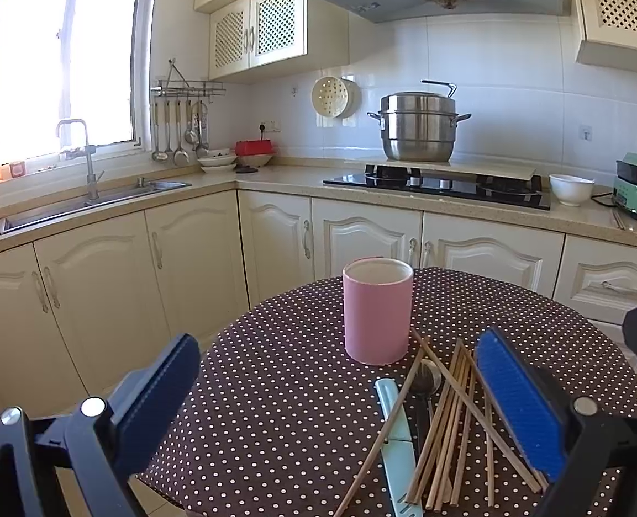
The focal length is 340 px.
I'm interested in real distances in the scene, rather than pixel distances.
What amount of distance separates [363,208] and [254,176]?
644mm

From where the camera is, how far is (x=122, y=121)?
1.482 m

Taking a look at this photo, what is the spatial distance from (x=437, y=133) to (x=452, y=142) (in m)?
0.079

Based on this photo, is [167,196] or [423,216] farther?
[167,196]

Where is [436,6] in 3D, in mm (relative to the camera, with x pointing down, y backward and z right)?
(-1045, -1066, 481)

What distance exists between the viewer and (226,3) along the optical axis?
1434 millimetres

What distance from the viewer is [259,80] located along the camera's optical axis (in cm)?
179.2

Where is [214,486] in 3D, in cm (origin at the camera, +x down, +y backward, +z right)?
(19.5, -23.2, -9.1)

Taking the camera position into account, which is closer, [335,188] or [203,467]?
[203,467]

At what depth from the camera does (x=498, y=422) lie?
0.276m

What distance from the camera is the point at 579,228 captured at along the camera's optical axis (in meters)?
0.653

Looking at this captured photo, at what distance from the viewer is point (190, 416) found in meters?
0.312

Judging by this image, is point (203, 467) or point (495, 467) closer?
point (495, 467)

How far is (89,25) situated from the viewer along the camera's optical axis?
44.61 inches

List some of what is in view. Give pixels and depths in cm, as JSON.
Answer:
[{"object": "pink holder", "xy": [378, 309], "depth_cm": 36.5}, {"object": "dark spoon", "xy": [425, 385], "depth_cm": 33.9}]

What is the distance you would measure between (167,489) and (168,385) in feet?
0.750

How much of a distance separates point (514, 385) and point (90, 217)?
1.159 m

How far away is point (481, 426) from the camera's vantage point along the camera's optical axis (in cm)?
27.7
